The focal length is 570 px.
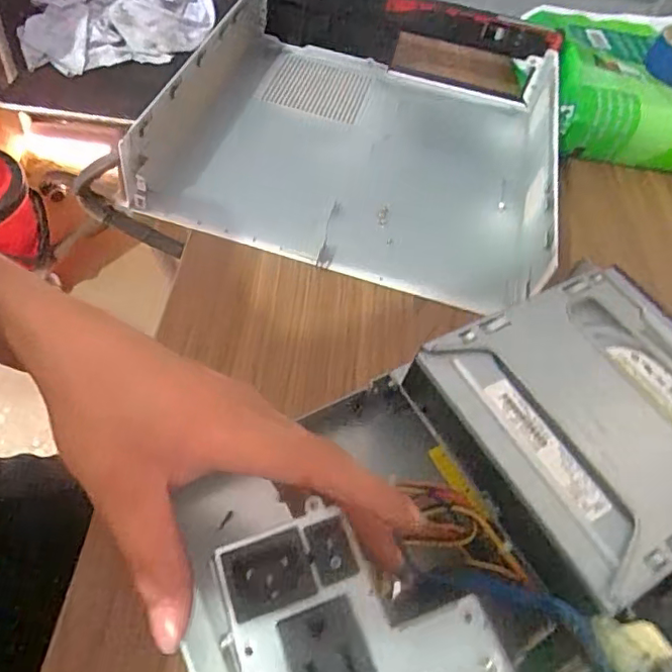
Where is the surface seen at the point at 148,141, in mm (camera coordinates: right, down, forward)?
(-152, -157, 438)

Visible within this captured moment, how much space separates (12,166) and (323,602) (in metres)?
1.115

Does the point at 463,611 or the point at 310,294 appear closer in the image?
the point at 463,611

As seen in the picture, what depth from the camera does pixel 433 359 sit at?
0.321 m

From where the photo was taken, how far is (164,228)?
0.983 meters

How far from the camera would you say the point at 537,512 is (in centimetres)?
29.1

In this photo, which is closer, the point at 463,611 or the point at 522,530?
the point at 463,611

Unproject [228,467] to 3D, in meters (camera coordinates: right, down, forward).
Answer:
(-0.040, 0.048, 0.210)

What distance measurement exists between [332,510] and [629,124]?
0.536m

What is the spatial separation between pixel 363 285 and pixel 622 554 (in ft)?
0.803

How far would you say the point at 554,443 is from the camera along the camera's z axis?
12.04 inches

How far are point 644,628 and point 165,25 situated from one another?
103.9cm

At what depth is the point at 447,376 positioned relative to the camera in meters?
0.316

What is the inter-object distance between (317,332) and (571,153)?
1.160ft

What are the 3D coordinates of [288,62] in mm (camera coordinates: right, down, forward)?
(-54, -309, 615)

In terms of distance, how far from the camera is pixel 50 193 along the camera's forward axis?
1.317 meters

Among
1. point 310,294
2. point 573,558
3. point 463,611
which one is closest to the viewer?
point 463,611

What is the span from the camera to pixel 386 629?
204mm

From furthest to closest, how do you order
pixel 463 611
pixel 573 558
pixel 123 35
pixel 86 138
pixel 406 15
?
1. pixel 86 138
2. pixel 123 35
3. pixel 406 15
4. pixel 573 558
5. pixel 463 611

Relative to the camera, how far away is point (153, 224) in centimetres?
98.3

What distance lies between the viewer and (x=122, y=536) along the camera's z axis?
20.5 cm

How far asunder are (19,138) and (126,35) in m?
0.589
